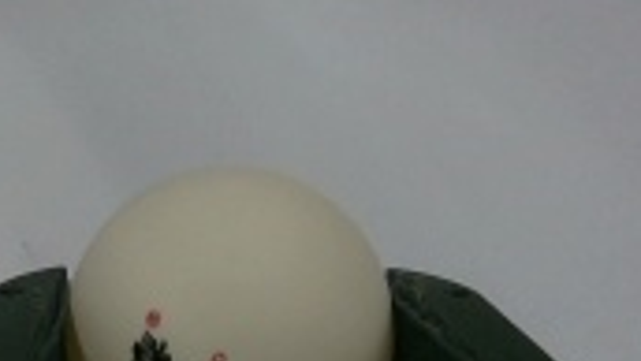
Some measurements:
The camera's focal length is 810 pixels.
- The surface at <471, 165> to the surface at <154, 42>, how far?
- 7.2 cm
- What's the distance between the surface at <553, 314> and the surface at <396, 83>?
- 6.0 cm
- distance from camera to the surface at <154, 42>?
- 17.9 cm
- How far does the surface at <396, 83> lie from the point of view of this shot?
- 18.7 cm
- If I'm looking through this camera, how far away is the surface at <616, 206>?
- 17.9 cm
